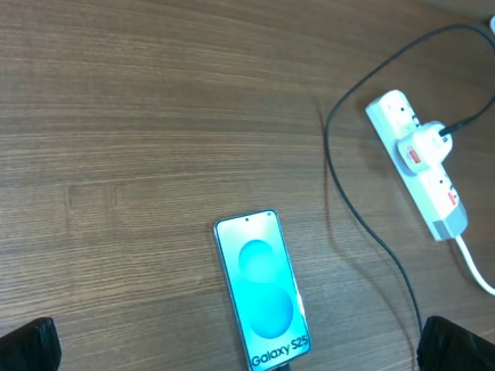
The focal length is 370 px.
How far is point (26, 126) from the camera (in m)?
0.300
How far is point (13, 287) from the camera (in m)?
0.274
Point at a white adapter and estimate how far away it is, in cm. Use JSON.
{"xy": [416, 146], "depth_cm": 43.9}
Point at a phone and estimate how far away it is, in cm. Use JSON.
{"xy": [249, 238], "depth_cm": 35.9}
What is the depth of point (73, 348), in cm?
28.3
